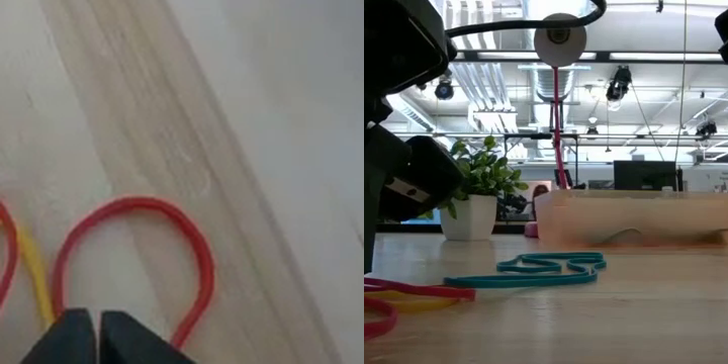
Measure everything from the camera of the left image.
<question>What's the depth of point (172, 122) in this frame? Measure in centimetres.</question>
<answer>about 14.3 cm</answer>
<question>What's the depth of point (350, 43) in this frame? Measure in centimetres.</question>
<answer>about 17.7 cm</answer>
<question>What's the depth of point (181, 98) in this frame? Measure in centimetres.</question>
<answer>about 14.7 cm</answer>
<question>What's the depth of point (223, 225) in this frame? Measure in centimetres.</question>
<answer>about 13.8 cm</answer>
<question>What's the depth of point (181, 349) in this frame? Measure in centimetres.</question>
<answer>about 12.3 cm</answer>
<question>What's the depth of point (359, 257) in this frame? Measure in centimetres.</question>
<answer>about 15.1 cm</answer>
